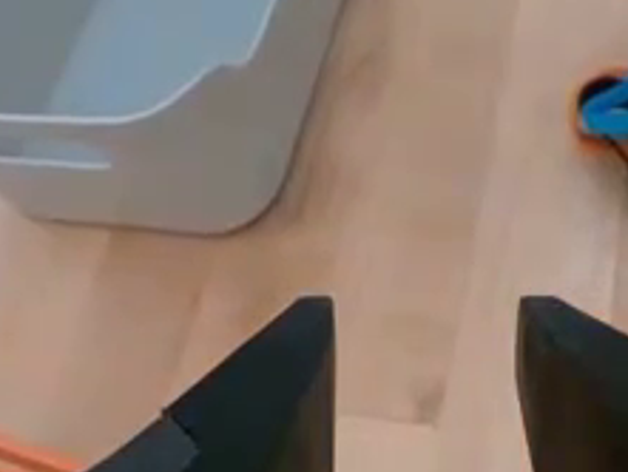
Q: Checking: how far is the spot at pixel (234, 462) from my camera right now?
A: Close to 6.8cm.
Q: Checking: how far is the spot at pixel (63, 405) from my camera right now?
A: Close to 32.9cm.
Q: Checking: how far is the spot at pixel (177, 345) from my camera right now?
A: Close to 32.6cm.
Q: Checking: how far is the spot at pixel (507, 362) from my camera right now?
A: Close to 28.5cm.
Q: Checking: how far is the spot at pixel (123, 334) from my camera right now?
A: Close to 33.6cm.
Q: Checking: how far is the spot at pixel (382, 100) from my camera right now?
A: Close to 35.3cm.
